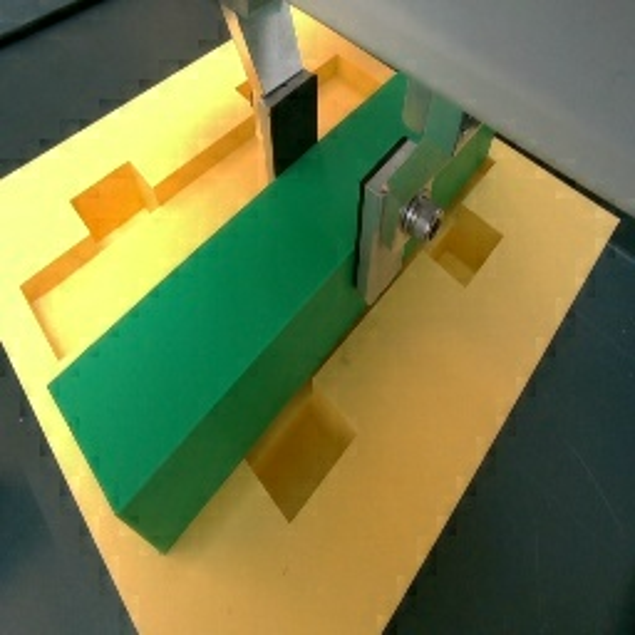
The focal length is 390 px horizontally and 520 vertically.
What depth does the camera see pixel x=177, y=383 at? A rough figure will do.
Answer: 103 millimetres
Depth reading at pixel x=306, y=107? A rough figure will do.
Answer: 134 millimetres
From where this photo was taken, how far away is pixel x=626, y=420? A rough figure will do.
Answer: 194 millimetres
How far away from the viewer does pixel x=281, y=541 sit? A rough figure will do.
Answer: 119 millimetres
